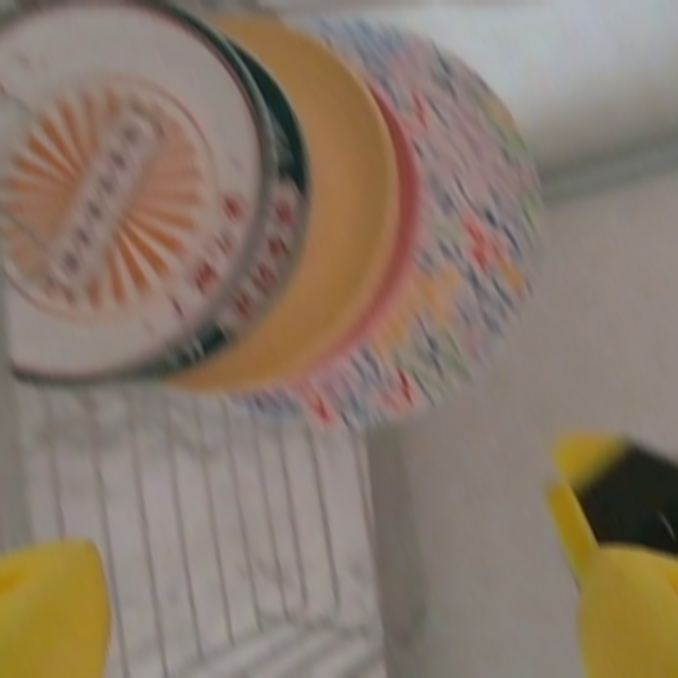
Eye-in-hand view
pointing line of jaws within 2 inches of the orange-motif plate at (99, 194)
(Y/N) N.
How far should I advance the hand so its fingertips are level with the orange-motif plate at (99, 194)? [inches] 11.1
